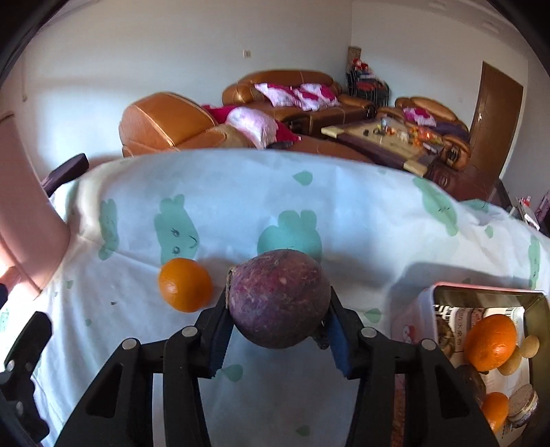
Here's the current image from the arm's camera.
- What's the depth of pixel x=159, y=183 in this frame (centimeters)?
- About 15.1 centimetres.
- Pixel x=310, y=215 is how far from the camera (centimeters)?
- About 13.5 centimetres.
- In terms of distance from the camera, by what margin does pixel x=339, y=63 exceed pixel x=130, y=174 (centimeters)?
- About 261.6 centimetres.
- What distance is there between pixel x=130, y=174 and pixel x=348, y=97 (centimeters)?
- About 349.1 centimetres.
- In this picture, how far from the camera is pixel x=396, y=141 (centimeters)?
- About 130.7 centimetres.
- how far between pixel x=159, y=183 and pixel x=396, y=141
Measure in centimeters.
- About 168.2 centimetres.
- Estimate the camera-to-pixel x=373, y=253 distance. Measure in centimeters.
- About 12.7 centimetres.
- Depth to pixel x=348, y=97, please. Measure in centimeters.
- About 263.9 centimetres.
